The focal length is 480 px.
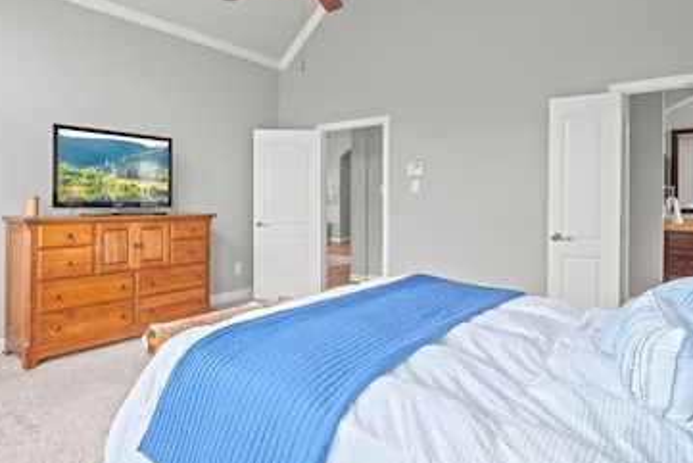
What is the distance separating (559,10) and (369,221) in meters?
3.60

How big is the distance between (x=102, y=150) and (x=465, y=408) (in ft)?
11.3

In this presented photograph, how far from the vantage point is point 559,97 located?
407 centimetres

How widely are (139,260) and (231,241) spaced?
1599 mm

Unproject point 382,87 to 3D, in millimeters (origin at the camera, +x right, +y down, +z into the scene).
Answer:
(322, -1469, 4880)

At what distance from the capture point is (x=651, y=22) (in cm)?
376

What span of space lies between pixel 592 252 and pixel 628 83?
1263 millimetres

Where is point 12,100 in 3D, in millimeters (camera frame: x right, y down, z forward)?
(-2511, -977, 3150)

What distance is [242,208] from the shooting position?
5.26 meters

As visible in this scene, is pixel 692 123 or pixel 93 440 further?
pixel 692 123

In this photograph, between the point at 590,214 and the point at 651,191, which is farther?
the point at 651,191

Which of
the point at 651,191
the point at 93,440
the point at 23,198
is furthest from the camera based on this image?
the point at 651,191

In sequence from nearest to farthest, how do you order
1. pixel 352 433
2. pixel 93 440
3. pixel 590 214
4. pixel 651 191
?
1. pixel 352 433
2. pixel 93 440
3. pixel 590 214
4. pixel 651 191

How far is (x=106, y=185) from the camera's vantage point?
366 cm

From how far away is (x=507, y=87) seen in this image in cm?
427

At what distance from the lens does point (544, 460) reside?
1.10 meters

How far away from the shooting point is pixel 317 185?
5353mm

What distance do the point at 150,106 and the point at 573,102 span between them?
3.55m

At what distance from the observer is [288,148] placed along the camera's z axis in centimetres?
522

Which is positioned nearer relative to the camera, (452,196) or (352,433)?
(352,433)

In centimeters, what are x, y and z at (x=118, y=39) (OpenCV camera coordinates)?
(-204, -171, 385)

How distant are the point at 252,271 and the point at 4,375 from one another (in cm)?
287

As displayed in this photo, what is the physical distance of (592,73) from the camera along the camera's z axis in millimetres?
3968
